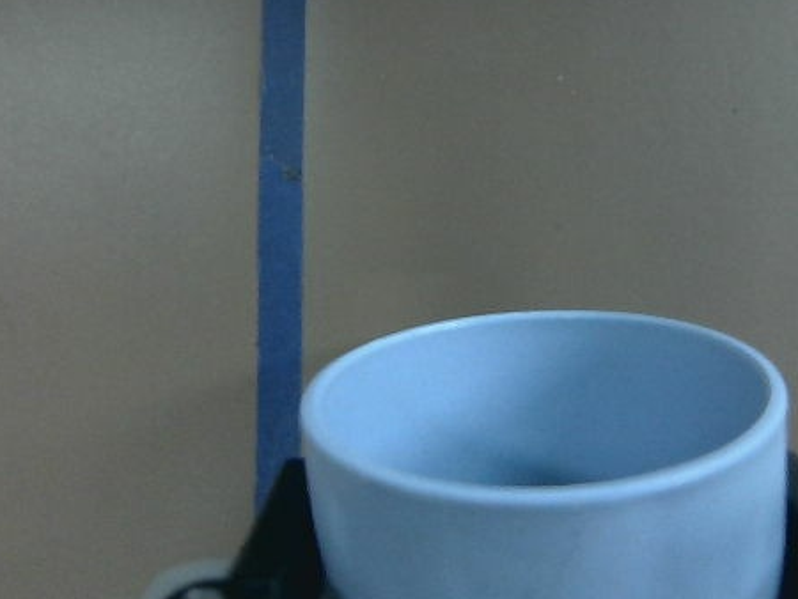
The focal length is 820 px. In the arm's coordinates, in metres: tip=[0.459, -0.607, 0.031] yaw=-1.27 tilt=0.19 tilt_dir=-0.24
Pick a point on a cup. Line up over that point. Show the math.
Cup: at (516, 461)
Spot straight below the gripper: (536, 486)
Offset right in the picture ≈ -0.002 m
Offset up in the picture ≈ 0.002 m
Picture right, in the arm's axes = (cos(yaw), sin(yaw)) = (cos(-1.27), sin(-1.27)) = (0.296, -0.955)
Picture up, in the arm's axes = (-sin(yaw), cos(yaw)) = (0.955, 0.296)
Move = offset right × picture right + offset up × picture up = -0.002 × (0.296, -0.955) + 0.002 × (0.955, 0.296) = (0.001, 0.003) m
Target = tip + move = (0.459, -0.607) + (0.001, 0.003) = (0.460, -0.604) m
Length of the move = √(0.001² + 0.003²) = 0.003 m
Already lined up (within 0.02 m)? 0.003 < 0.02, so yes
